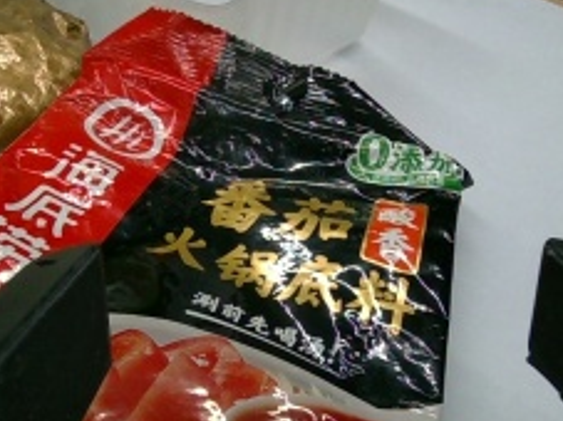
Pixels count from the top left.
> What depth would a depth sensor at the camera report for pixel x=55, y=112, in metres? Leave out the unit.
0.181
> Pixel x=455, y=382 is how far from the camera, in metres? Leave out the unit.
0.161
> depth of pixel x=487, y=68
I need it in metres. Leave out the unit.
0.308
